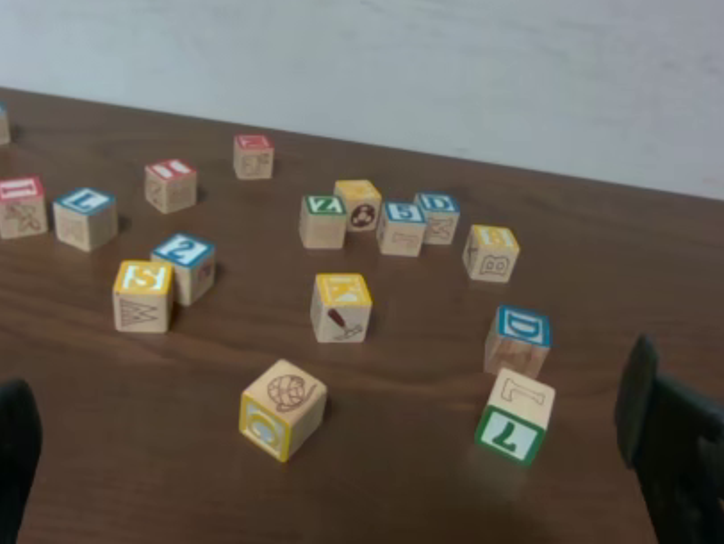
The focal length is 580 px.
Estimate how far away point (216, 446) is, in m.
0.282
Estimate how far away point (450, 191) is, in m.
0.550
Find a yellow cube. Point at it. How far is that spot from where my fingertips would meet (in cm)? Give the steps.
Where the fingertips would meet: at (325, 433), depth ≈ 9.5 cm
Yellow cube: at (284, 411), depth ≈ 27.0 cm
Ahead = object depth − fingertip depth = 27.0 − 9.5 = 17.5 cm
Right of the fingertips ≈ -1.9 cm
Down from the fingertips ≈ 5.4 cm
Straight-line distance = √(ahead² + right² + down²) = √(17.5² + (-1.9)² + 5.4²) = 18.4 cm
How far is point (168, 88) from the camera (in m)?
0.598
